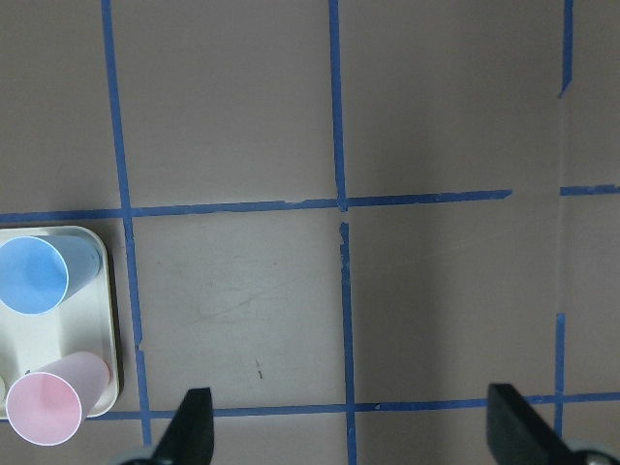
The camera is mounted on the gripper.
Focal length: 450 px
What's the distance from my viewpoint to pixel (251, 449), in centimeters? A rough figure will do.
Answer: 53 cm
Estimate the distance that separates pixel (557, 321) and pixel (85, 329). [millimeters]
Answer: 537 mm
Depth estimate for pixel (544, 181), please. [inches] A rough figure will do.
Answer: 19 in
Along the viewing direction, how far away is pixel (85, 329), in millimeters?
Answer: 514 mm
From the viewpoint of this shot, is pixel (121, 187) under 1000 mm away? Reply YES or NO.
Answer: YES
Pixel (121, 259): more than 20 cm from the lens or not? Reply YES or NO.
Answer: YES
